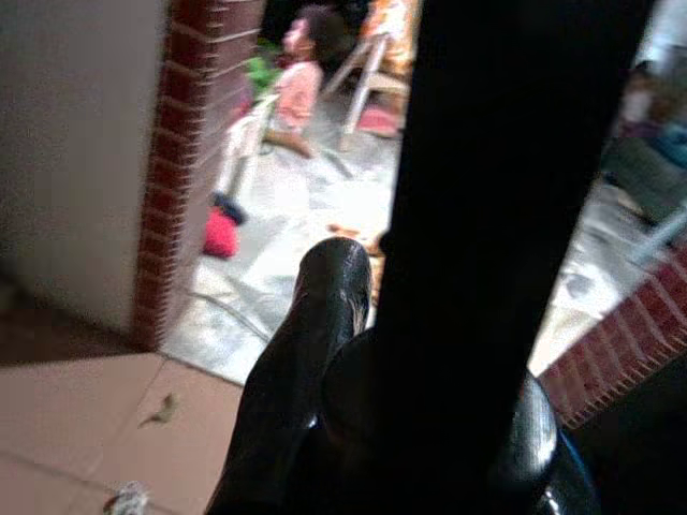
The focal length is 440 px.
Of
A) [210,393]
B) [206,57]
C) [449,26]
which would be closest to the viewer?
[449,26]

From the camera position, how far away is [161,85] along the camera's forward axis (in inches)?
24.13

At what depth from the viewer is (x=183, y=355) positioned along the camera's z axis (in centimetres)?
96.3

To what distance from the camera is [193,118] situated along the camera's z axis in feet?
2.06

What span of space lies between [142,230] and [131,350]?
0.31 meters

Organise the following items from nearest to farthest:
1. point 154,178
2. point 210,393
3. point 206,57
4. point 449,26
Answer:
point 449,26, point 206,57, point 154,178, point 210,393

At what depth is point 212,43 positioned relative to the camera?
57.1 cm

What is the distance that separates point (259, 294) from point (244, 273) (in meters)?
0.08

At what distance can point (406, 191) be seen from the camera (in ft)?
0.15

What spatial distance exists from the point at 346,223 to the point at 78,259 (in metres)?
0.93

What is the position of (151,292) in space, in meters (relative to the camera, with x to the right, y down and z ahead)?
(-0.377, 0.072, 0.847)

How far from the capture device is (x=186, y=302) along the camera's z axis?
1023mm

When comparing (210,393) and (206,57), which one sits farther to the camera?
(210,393)

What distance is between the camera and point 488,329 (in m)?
0.05

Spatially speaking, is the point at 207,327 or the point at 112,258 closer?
the point at 112,258

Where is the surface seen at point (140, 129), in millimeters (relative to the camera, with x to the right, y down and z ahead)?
(-313, -191, 661)

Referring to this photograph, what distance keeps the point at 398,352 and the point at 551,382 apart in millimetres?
1097

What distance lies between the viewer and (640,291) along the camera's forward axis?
865 millimetres

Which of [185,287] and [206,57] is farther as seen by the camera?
[185,287]

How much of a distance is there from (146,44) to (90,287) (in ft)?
1.69

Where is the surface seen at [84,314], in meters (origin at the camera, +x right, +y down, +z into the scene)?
(-0.560, 0.128, 0.931)

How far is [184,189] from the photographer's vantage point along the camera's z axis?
2.306 ft

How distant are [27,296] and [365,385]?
110.3 cm
